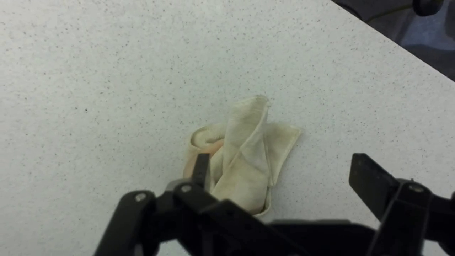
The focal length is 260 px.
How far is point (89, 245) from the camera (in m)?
0.371
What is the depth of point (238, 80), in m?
0.316
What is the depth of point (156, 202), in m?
0.111
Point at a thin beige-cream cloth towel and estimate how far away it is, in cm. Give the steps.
Location: (247, 161)
Edge pixels: (197, 130), (282, 165)
Apparent size = sqrt((282 - 197)^2 + (165 - 130)^2) = 92 px
True size ≈ 12.3 cm
Distance = focal length * true size / apparent size = 260 * 12.3 / 92 = 34.8 cm
